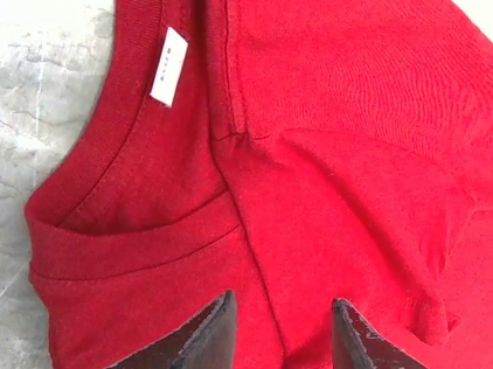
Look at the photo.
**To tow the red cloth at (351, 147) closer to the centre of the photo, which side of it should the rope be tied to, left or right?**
Left.

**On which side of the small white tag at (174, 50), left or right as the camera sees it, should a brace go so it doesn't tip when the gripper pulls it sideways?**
Right.

